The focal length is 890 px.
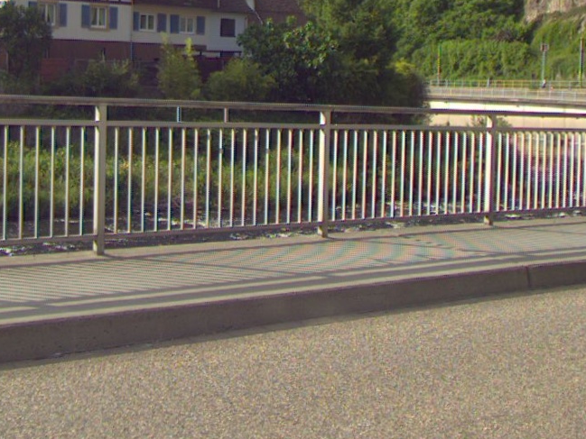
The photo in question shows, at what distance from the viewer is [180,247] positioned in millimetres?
7531

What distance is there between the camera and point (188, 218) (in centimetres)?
765

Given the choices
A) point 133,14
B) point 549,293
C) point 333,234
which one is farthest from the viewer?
point 133,14

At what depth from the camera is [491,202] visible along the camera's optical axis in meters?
10.3

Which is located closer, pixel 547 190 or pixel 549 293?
pixel 549 293

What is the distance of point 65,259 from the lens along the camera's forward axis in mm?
6763

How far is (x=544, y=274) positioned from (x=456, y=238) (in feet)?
3.05

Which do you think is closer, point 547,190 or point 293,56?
point 547,190

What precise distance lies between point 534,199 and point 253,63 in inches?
1811

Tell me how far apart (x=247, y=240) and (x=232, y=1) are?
5795cm

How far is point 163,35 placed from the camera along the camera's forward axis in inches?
2038

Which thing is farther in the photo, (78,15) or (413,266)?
(78,15)

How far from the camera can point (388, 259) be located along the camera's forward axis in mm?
7791

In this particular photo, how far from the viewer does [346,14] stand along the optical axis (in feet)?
208

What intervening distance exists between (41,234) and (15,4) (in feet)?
162

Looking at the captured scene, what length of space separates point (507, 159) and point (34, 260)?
18.9ft

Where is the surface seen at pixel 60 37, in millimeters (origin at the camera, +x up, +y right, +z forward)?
(11012, -14695, 54284)

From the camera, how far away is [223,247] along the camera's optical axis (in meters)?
7.68

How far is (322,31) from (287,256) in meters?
54.7

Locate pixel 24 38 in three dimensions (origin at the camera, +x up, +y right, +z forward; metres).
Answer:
(9.71, -15.02, 47.82)

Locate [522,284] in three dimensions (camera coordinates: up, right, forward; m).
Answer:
(-0.49, 1.85, 8.04)

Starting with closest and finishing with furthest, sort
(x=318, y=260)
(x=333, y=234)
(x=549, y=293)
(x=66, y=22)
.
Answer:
1. (x=318, y=260)
2. (x=549, y=293)
3. (x=333, y=234)
4. (x=66, y=22)

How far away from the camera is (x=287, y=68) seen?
190 feet
